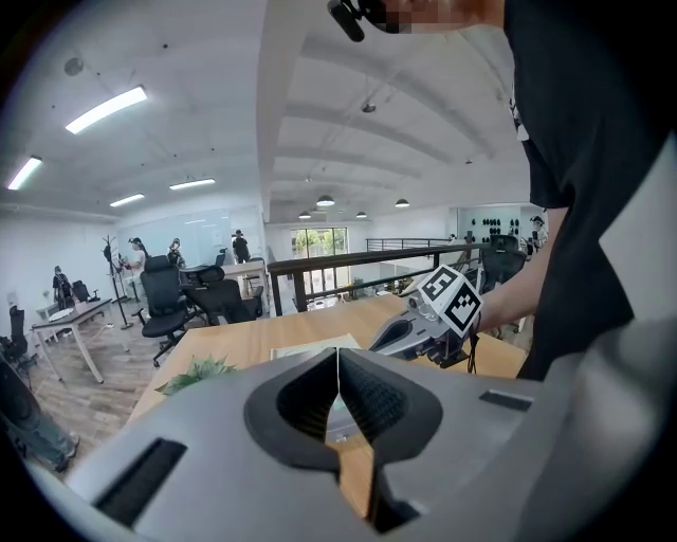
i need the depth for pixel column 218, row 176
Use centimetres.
Close to 370.9 centimetres.
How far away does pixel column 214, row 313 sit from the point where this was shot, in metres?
Close to 1.241 metres.
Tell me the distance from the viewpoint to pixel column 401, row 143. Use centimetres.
Roughly 331.1 centimetres from the viewpoint.
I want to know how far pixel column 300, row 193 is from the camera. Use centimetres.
Maybe 596.4 centimetres.
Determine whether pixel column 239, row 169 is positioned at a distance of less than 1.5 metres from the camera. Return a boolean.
false
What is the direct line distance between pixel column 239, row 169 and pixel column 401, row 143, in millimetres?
approx 4584 millimetres
